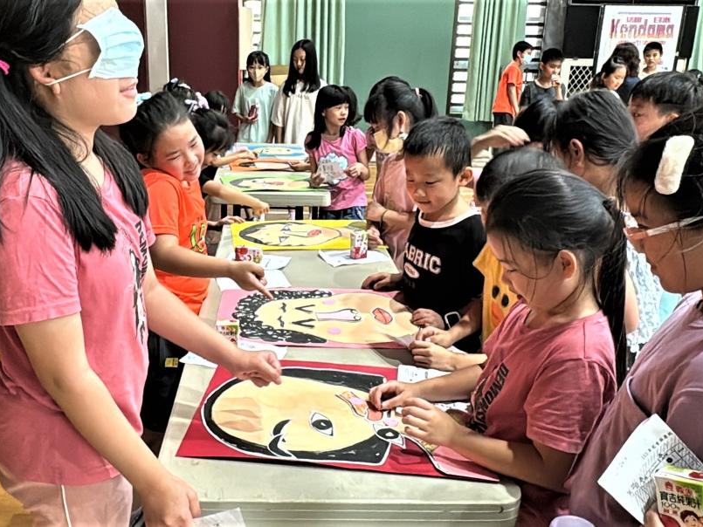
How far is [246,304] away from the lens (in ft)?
5.96

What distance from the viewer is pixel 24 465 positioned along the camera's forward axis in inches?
39.4

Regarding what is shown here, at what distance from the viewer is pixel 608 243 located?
3.75ft

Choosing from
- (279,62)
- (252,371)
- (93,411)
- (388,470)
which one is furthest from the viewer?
(279,62)

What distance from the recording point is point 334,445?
3.77ft

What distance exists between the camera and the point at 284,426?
120cm

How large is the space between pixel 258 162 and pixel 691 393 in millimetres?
3554

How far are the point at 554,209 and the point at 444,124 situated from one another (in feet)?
2.96

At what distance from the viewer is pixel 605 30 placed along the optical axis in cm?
763

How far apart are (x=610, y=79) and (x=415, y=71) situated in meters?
2.63

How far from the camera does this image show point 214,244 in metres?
3.76

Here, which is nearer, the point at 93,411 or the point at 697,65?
the point at 93,411

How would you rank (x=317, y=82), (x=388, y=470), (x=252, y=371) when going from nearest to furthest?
(x=388, y=470), (x=252, y=371), (x=317, y=82)

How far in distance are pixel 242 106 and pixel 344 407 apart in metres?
4.67

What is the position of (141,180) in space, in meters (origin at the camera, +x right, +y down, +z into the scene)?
(-0.38, -0.15, 1.14)

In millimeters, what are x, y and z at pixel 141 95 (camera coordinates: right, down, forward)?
(-631, -506, 1928)

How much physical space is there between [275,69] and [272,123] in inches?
76.3

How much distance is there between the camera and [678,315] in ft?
3.29

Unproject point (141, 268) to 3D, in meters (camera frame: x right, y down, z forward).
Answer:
(-0.37, 0.01, 1.13)

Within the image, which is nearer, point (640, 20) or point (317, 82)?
point (317, 82)

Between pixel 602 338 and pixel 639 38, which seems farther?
pixel 639 38

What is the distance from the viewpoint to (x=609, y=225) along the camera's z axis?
114 cm

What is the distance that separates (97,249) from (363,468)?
22.0 inches
